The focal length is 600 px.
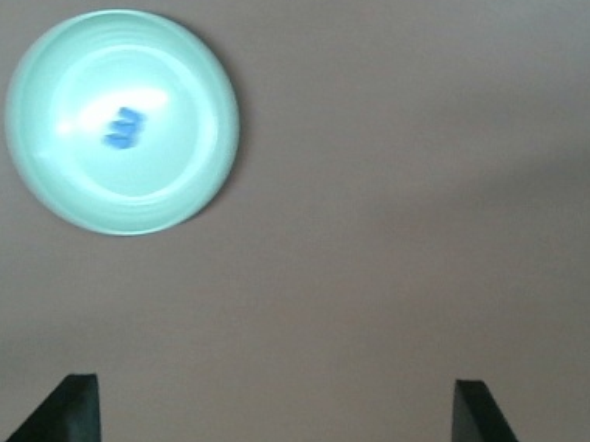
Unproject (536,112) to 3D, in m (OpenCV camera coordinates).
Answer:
(0.223, -0.100, 0.542)

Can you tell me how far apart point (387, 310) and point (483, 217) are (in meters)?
0.128

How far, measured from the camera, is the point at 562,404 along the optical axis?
1.975 feet

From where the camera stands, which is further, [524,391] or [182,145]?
[524,391]

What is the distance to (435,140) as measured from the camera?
0.550 m

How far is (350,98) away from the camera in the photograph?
0.545 meters

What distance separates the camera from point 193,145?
21.73 inches

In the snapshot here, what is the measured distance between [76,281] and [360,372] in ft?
0.954

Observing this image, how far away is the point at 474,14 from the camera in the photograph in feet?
1.723

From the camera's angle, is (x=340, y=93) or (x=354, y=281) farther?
(x=354, y=281)

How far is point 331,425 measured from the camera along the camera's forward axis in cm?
61.5

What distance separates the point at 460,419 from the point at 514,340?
0.482 m

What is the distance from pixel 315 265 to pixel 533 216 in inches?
8.33

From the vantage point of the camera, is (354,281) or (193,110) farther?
(354,281)

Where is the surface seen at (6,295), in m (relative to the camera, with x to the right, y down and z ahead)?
(-0.280, 0.072, 0.599)

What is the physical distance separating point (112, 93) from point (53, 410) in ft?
1.501

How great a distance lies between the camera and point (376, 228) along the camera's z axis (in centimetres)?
57.0

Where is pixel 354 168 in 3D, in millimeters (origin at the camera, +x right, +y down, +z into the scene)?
(56, -50, 558)

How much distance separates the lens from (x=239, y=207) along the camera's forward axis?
570 mm

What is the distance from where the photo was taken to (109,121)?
0.552 metres

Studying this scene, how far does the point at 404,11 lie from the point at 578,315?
33.7cm
